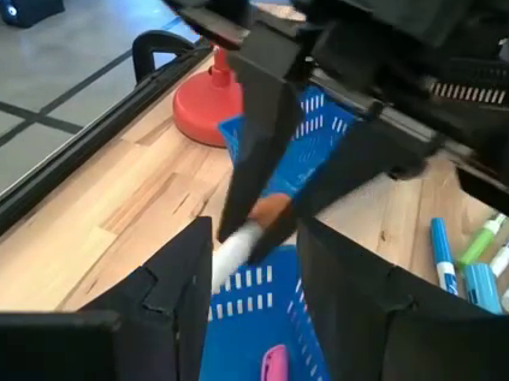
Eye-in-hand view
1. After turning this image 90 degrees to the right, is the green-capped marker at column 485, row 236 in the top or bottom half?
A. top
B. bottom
B
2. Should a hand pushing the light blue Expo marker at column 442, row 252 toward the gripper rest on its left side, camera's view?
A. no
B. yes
A
